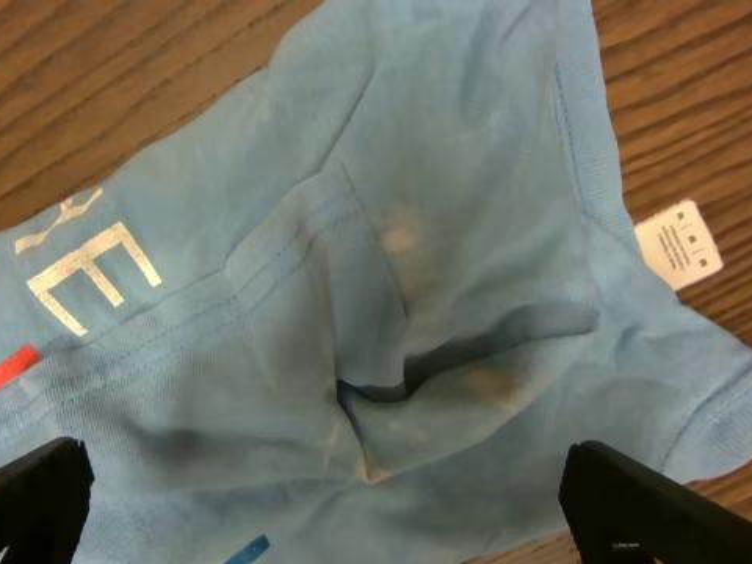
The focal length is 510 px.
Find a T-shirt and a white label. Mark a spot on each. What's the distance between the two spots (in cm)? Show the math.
T-shirt: pixel (328, 320), depth ≈ 15.6 cm
White label: pixel (680, 251), depth ≈ 17.0 cm
Offset across the image ≈ 12.1 cm
Depth offset = 17.0 - 15.6 = 1.4 cm
Distance = √(offset across the image² + depth offset²) = √(12.1² + 1.4²) = 12.2 cm
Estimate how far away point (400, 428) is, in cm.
15.7
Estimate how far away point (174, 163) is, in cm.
14.6
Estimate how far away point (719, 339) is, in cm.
16.1
